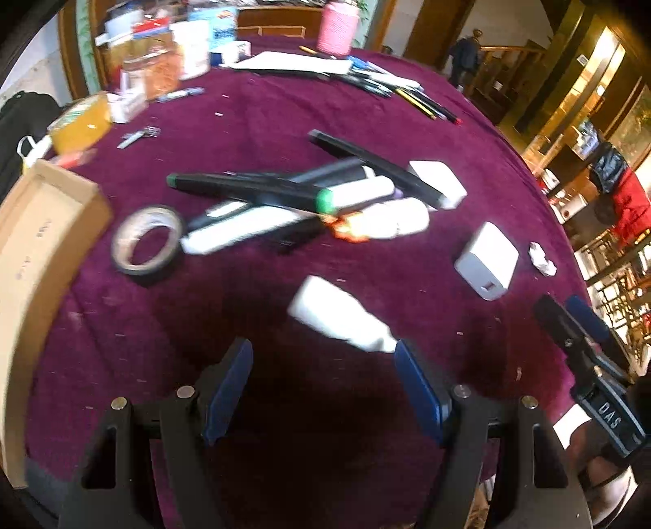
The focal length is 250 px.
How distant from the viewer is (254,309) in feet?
0.492

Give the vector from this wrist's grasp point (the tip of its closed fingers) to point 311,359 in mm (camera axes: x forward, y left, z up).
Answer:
(13, 8, -16)

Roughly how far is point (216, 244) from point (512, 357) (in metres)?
0.250

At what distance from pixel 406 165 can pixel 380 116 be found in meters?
0.108

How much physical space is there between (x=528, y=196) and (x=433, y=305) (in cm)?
32.6

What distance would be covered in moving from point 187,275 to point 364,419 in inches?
5.76

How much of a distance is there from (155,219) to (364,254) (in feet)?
0.530

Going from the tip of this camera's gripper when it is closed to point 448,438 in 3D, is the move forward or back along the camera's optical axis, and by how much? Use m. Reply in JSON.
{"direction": "back", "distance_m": 0.074}

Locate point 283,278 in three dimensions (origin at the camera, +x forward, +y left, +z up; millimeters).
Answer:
(163, 27, -3)

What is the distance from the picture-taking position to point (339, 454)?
0.390 ft

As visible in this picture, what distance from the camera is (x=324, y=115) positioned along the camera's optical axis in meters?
0.265

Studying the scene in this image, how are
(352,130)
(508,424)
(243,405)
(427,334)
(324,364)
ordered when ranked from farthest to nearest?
1. (352,130)
2. (427,334)
3. (324,364)
4. (243,405)
5. (508,424)

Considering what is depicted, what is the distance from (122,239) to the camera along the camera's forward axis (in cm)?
13.5

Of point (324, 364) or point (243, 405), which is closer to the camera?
point (243, 405)

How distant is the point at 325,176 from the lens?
0.172 m

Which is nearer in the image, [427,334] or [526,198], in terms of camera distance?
[427,334]

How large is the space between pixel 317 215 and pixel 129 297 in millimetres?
144

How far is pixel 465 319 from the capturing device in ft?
0.573

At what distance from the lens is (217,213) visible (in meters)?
0.157

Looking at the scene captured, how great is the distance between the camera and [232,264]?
16.0 centimetres

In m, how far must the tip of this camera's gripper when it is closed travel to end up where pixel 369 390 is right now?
0.047

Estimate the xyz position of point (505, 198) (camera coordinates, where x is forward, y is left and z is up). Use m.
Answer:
(0.272, -0.255, 0.106)

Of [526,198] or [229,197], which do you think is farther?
[526,198]

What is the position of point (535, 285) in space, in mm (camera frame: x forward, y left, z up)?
(211, -243, -13)

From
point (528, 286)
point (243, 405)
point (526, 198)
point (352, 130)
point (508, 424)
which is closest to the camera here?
point (508, 424)

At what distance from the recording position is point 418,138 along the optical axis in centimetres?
28.3

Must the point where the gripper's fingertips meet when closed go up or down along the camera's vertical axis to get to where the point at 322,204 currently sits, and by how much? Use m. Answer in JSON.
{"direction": "up", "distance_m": 0.072}
